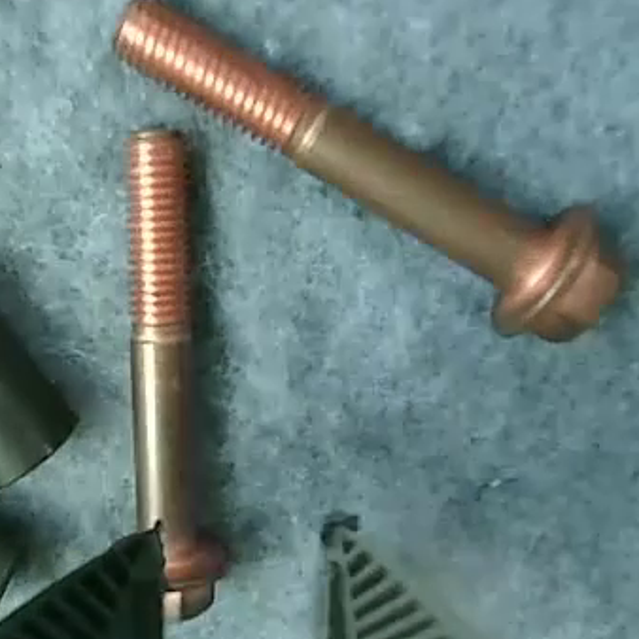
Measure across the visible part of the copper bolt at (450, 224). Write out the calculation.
Actual size ≈ 6.0 cm
Opposite edges: (199, 103), (609, 301)
Apparent size = √((609 − 199)² + (301 − 103)²) = 455 px
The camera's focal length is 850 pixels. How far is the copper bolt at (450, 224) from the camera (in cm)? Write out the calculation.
Distance = focal length × actual size ÷ apparent size = 850 × 6.0 ÷ 455 = 11.2 cm
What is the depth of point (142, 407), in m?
0.130
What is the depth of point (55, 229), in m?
0.129
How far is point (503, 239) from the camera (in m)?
0.115
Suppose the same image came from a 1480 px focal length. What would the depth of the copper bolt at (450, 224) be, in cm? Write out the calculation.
Distance = focal length × actual size ÷ apparent size = 1480 × 6.0 ÷ 455 = 19.5 cm
